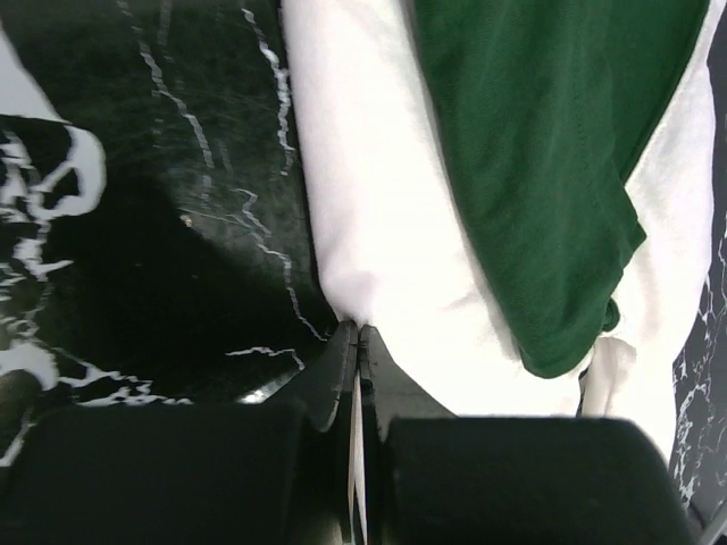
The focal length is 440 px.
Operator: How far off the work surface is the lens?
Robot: Roughly 12.4 cm.
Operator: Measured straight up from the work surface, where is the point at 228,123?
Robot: Roughly 0.0 cm.
